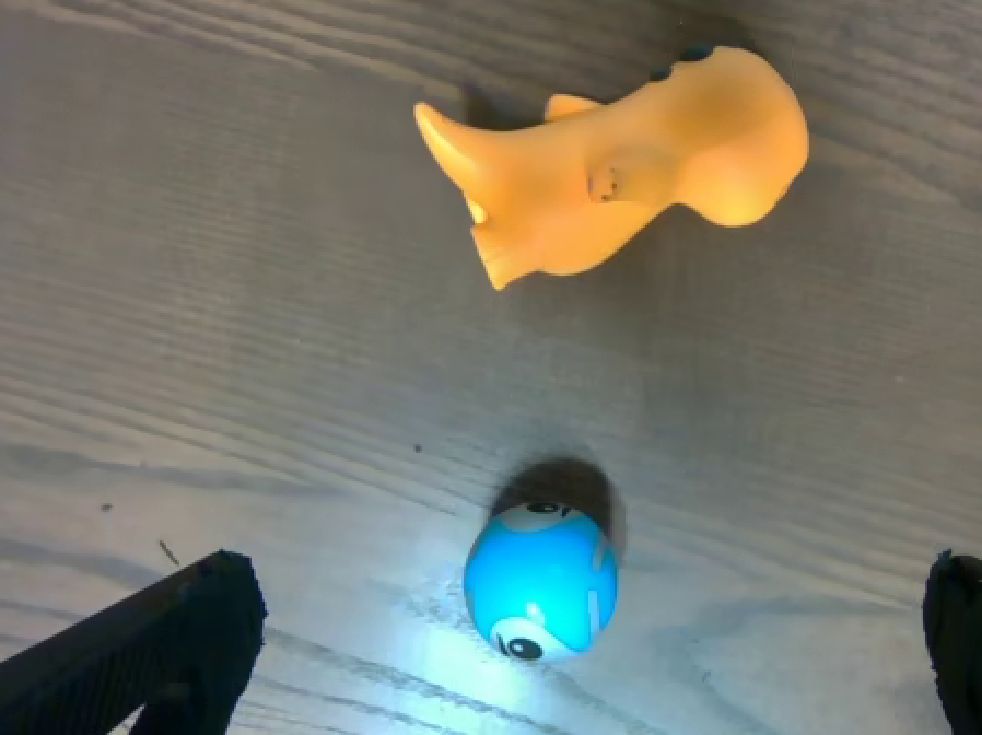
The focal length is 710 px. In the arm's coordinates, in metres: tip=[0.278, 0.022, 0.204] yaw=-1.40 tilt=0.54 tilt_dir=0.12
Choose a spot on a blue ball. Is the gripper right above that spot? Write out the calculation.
Blue ball: pixel (543, 563)
Going straight down, the gripper lands at: (566, 463)
Error right in the image ≈ -0.007 m
Error up in the image ≈ -0.031 m
Image right, in the arm's axes = (cos(yaw), sin(yaw)) = (cos(-1.40), sin(-1.40)) = (0.170, -0.985)
Image up, in the arm's axes = (-sin(yaw), cos(yaw)) = (0.985, 0.170)
Move = error right · image right + error up · image up = -0.007 · (0.170, -0.985) + (-0.031) · (0.985, 0.170) = (-0.032, 0.002) m
New position = tip + move = (0.278, 0.022) + (-0.032, 0.002) = (0.246, 0.024) m
Length of the move = √((-0.032)² + 0.002²) = 0.032 m
Lined up (within 0.02 m)? 0.032 ≥ 0.02, so no
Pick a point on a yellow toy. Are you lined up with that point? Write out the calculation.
Yellow toy: pixel (698, 145)
Going straight down, the gripper lands at: (566, 463)
Error right in the image ≈ 0.046 m
Error up in the image ≈ 0.120 m
Image right, in the arm's axes = (cos(yaw), sin(yaw)) = (cos(-1.40), sin(-1.40)) = (0.170, -0.985)
Image up, in the arm's axes = (-sin(yaw), cos(yaw)) = (0.985, 0.170)
Move = error right · image right + error up · image up = 0.046 · (0.170, -0.985) + 0.120 · (0.985, 0.170) = (0.126, -0.025) m
New position = tip + move = (0.278, 0.022) + (0.126, -0.025) = (0.404, -0.003) m
Length of the move = √(0.126² + (-0.025)²) = 0.128 m
Lined up (within 0.02 m)? 0.128 ≥ 0.02, so no
